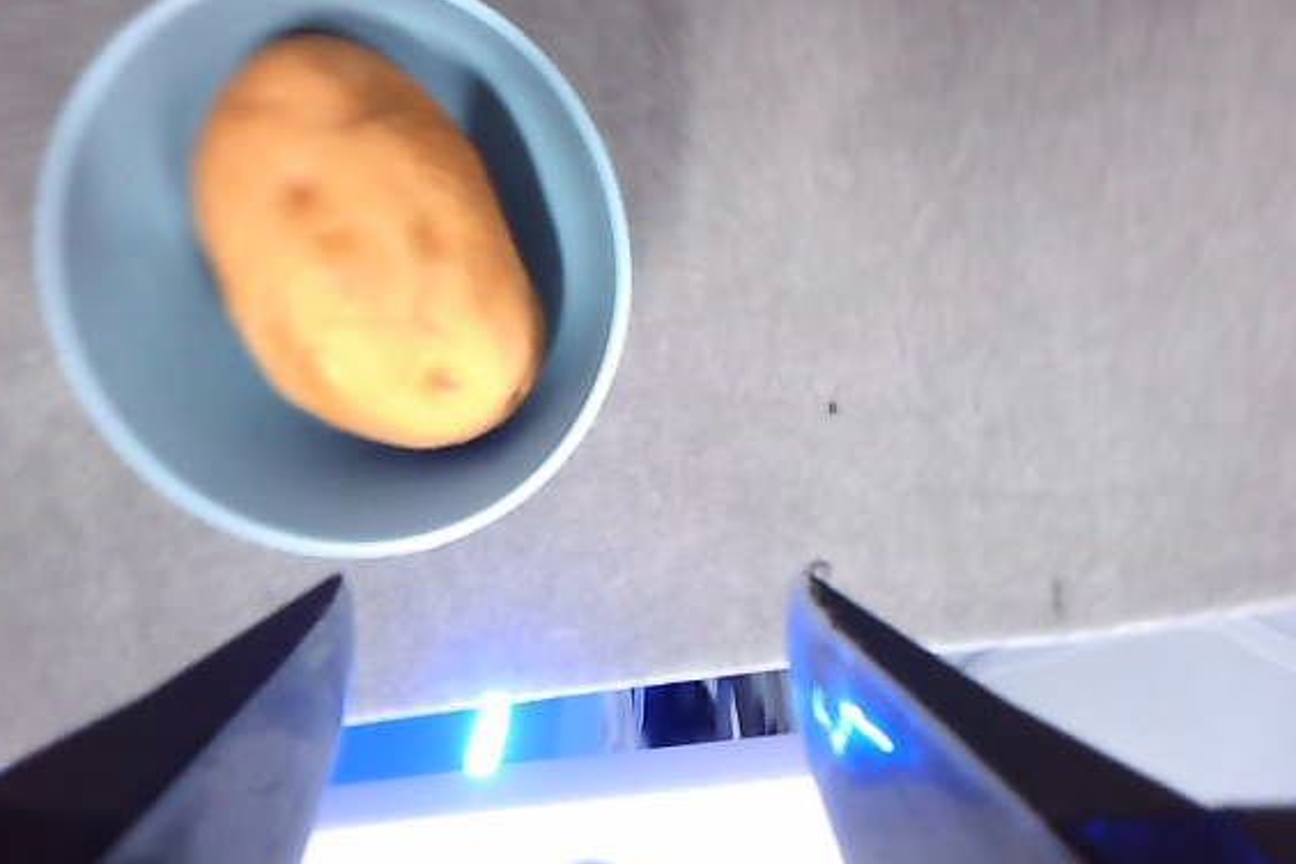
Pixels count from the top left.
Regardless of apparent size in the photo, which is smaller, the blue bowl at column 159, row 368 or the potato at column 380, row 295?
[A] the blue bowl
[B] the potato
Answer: B
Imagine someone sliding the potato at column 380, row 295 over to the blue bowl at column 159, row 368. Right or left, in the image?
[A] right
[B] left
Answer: B
